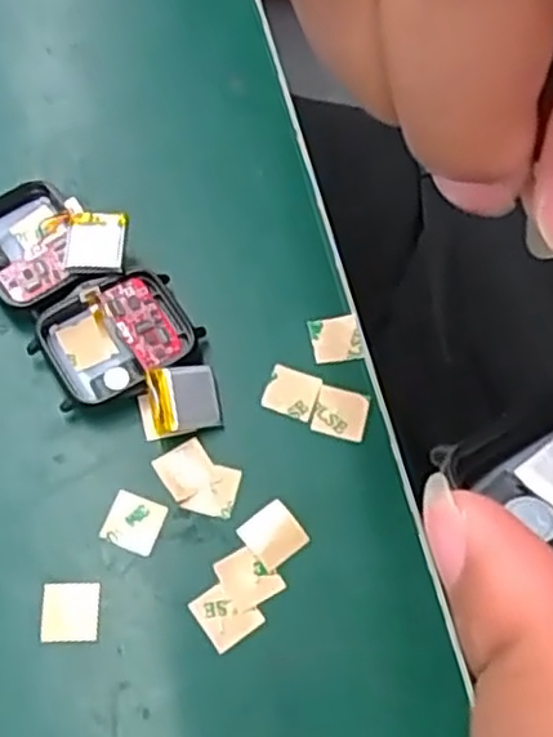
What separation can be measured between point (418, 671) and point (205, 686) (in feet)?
0.182

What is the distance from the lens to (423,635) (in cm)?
23.2

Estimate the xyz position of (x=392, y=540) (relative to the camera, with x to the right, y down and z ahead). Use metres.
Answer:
(0.032, 0.048, 0.243)

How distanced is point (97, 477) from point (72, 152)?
4.85 inches

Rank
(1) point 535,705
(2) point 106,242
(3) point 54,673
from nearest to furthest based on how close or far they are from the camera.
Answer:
(1) point 535,705 → (3) point 54,673 → (2) point 106,242

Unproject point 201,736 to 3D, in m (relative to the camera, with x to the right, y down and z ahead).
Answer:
(-0.020, 0.094, 0.219)

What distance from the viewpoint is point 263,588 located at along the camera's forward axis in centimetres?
23.5

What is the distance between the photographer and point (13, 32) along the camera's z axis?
323mm

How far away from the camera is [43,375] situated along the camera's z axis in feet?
0.850

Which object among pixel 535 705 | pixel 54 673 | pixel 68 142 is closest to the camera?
pixel 535 705

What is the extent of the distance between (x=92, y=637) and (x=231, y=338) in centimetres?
9.8

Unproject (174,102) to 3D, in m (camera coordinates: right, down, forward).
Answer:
(-0.038, -0.099, 0.309)

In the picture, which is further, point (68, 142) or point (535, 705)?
point (68, 142)

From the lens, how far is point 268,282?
27.7 centimetres

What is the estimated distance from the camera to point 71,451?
0.249 metres

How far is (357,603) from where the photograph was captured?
23.6 centimetres

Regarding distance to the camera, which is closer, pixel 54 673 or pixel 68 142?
pixel 54 673

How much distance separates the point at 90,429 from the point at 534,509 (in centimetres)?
16.1

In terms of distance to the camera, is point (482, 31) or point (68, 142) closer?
point (482, 31)

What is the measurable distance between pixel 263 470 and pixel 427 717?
0.077m

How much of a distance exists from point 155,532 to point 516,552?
0.154 meters

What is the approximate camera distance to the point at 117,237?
0.264 metres

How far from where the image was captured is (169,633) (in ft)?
0.749
